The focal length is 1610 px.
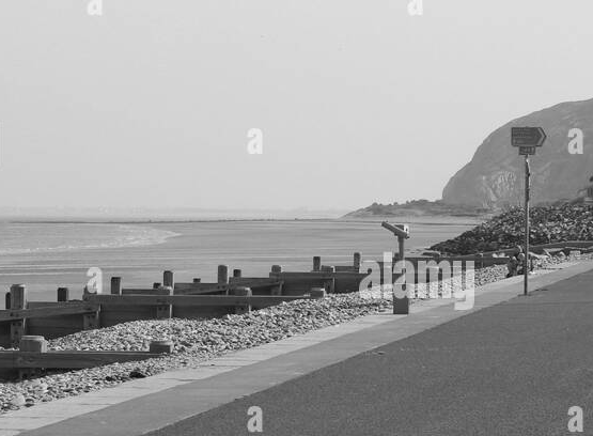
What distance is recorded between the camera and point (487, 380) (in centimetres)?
1648

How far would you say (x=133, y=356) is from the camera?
71.9 feet

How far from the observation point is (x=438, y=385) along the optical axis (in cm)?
1617

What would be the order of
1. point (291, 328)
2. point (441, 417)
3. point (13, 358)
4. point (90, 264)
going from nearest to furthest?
1. point (441, 417)
2. point (13, 358)
3. point (291, 328)
4. point (90, 264)

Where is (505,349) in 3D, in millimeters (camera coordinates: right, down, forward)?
(2624, 1650, 20092)

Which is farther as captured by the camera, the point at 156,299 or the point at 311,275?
the point at 311,275

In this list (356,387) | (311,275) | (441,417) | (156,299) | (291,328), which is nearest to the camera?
(441,417)

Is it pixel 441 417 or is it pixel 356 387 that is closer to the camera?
pixel 441 417

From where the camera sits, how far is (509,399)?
14837mm

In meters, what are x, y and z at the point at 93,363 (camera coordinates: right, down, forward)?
(-2.79, 2.01, 22.43)

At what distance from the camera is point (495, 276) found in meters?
46.6

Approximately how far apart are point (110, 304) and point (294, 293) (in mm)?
13350

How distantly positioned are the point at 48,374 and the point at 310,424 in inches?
402

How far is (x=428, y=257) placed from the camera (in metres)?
71.3

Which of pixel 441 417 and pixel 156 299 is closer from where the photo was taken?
pixel 441 417

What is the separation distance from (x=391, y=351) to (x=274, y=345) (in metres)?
2.33

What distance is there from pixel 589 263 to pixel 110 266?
89.8 ft

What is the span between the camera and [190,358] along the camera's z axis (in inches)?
854

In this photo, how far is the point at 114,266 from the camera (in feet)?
236

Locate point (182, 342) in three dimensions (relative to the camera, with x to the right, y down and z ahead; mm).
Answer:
(-1862, 2031, 26446)

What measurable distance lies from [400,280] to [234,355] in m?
21.8

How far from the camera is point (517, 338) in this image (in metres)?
21.9

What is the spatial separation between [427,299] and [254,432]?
1923 cm
